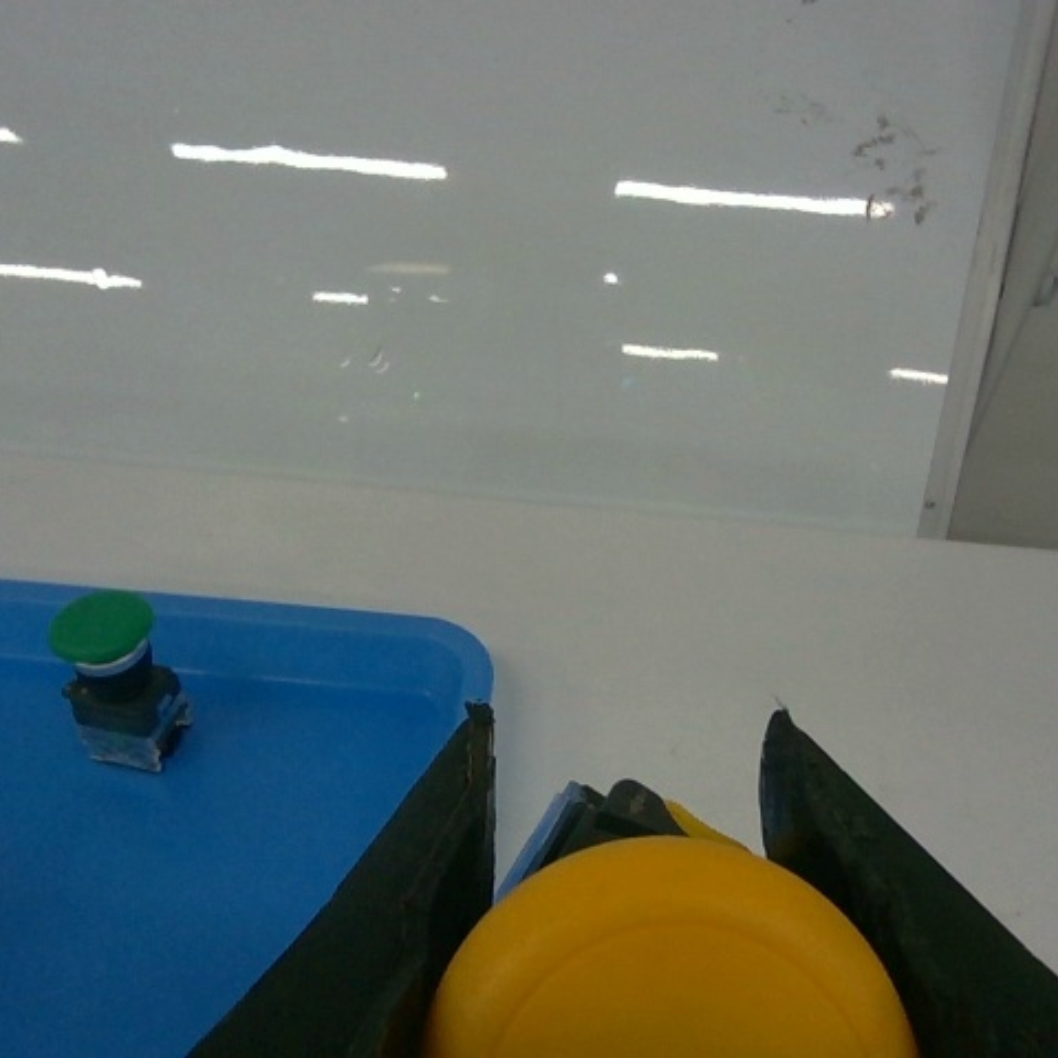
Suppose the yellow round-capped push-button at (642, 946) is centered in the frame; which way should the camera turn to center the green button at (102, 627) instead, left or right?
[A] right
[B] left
B
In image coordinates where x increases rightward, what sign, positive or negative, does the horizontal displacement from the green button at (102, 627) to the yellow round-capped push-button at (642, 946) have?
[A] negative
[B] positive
B
